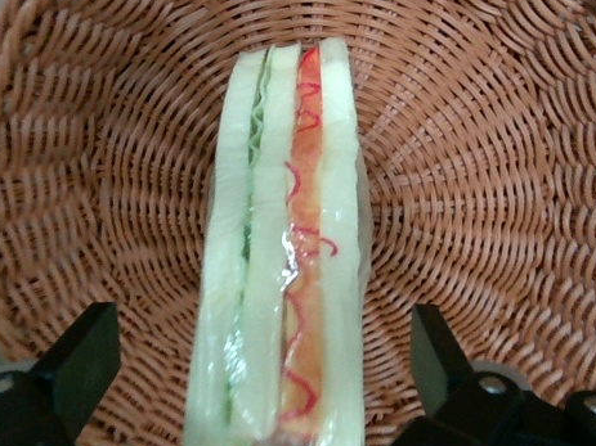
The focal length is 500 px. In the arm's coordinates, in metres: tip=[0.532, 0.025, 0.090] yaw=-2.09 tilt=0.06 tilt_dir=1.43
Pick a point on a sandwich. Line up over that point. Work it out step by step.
Sandwich: at (282, 262)
Spot straight below the gripper: (268, 311)
Gap right in the picture ~ 0.004 m
Gap up in the picture ~ 0.019 m
Picture right, in the arm's axes = (cos(yaw), sin(yaw)) = (cos(-2.09), sin(-2.09)) = (-0.496, -0.868)
Picture up, in the arm's axes = (-sin(yaw), cos(yaw)) = (0.868, -0.496)
Move = gap right * picture right + gap up * picture up = 0.004 * (-0.496, -0.868) + 0.019 * (0.868, -0.496) = (0.015, -0.013) m
Target = tip + move = (0.532, 0.025) + (0.015, -0.013) = (0.547, 0.012) m
Distance to move = sqrt(0.015**2 + (-0.013)**2) = 0.01985 m
Lined up before the move (within 0.02 m)? 0.01985 < 0.02, so yes
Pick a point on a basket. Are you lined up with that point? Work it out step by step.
Basket: at (510, 94)
Spot straight below the gripper: (268, 311)
Gap right in the picture ~ 0.100 m
Gap up in the picture ~ 0.065 m
Picture right, in the arm's axes = (cos(yaw), sin(yaw)) = (cos(-2.09), sin(-2.09)) = (-0.496, -0.868)
Picture up, in the arm's axes = (-sin(yaw), cos(yaw)) = (0.868, -0.496)
Move = gap right * picture right + gap up * picture up = 0.100 * (-0.496, -0.868) + 0.065 * (0.868, -0.496) = (0.007, -0.119) m
Target = tip + move = (0.532, 0.025) + (0.007, -0.119) = (0.539, -0.094) m
Distance to move = sqrt(0.007**2 + (-0.119)**2) = 0.119 m
Lined up (within 0.02 m)? 0.119 >= 0.02, so no
